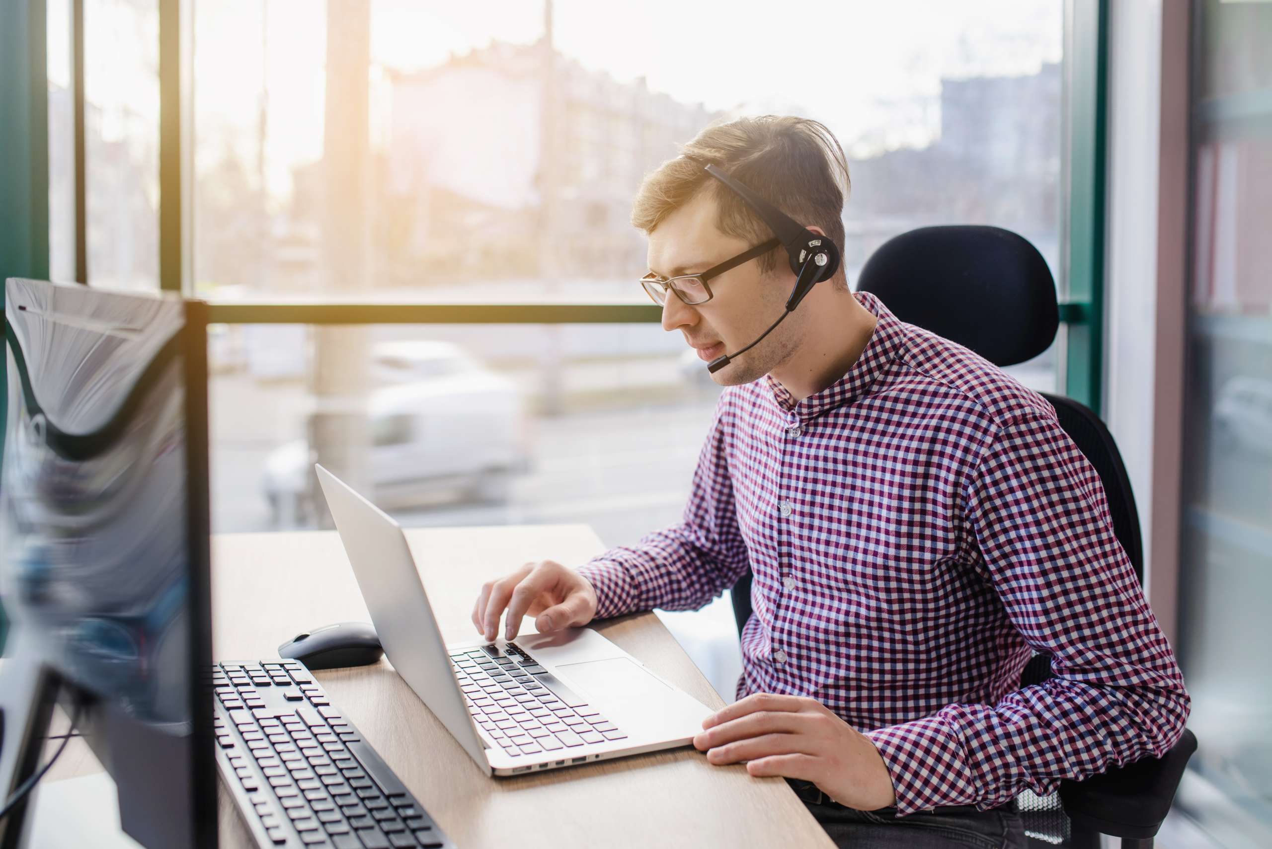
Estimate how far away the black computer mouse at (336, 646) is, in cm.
104.5
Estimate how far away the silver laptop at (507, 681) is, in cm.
89.5
